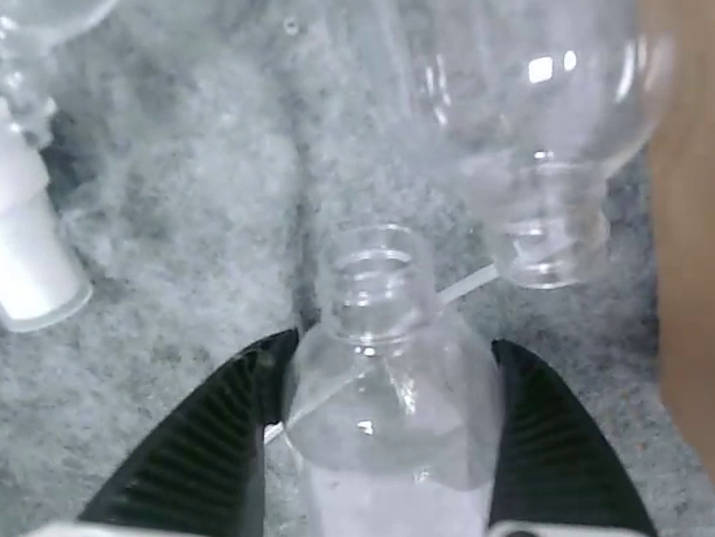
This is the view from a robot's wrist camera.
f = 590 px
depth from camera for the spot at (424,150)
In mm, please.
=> 123mm or so.
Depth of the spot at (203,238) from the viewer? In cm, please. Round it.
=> Approximately 13cm.
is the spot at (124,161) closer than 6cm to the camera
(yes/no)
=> no
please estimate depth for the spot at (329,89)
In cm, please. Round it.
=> About 12cm.
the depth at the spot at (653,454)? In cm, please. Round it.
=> 16cm from the camera.
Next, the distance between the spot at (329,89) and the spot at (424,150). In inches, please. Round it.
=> I'd say 1in.
